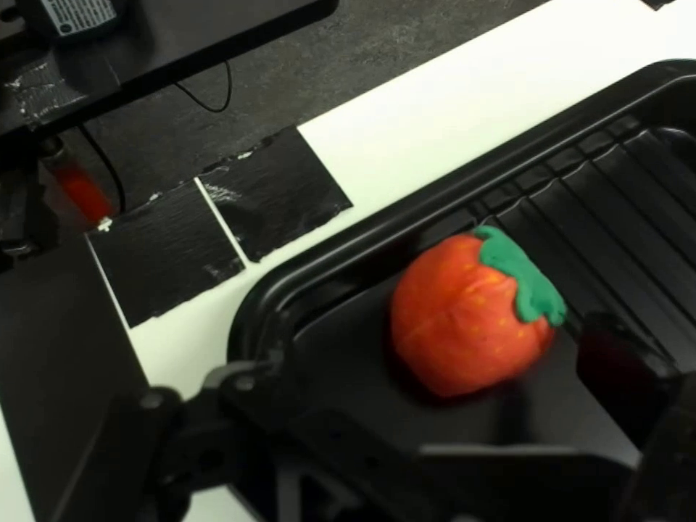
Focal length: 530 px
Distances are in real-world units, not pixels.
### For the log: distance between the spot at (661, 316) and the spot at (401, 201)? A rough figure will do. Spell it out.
eleven centimetres

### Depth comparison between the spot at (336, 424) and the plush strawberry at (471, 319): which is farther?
the plush strawberry at (471, 319)

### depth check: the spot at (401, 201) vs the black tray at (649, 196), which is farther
the black tray at (649, 196)

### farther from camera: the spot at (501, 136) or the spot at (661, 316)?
the spot at (501, 136)

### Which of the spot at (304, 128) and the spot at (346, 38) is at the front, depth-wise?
the spot at (304, 128)

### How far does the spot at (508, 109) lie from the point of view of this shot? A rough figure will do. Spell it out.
twenty-five centimetres

